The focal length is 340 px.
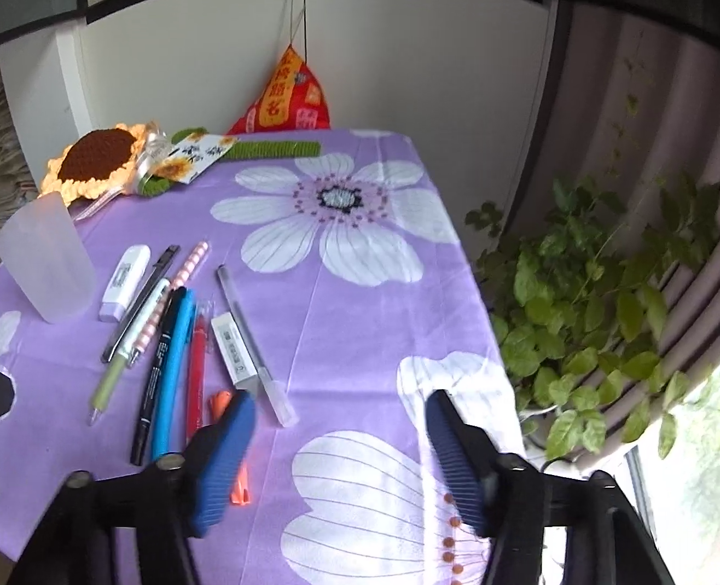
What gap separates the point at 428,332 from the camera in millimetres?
227

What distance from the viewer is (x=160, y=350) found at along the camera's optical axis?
0.631 feet

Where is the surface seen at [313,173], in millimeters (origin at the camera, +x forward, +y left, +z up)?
(376, 53, 139)

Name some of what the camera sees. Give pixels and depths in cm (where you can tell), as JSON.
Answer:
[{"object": "leafy plant", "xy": [606, 317], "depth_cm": 44.7}, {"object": "clear pen", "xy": [256, 345]}, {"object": "frosted plastic cup", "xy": [44, 257]}, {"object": "blue pen", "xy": [174, 372], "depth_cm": 18.4}]

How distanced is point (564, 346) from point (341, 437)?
44.3 centimetres

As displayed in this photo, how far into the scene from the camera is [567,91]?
57.7 cm

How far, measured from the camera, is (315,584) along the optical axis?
11.5cm

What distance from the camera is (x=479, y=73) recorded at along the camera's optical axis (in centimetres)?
58.5

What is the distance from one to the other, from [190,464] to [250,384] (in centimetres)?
11.9

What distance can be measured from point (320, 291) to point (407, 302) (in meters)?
0.07

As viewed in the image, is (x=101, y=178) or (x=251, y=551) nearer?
(x=251, y=551)

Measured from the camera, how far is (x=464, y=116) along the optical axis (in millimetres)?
663

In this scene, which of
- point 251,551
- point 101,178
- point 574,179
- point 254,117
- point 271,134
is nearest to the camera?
point 251,551

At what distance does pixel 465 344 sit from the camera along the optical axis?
22.0 centimetres

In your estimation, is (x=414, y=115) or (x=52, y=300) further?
(x=414, y=115)

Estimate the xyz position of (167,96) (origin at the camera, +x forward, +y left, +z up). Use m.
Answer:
(0.556, 0.411, 0.437)

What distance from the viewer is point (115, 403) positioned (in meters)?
0.17

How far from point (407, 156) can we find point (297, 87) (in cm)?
24.4
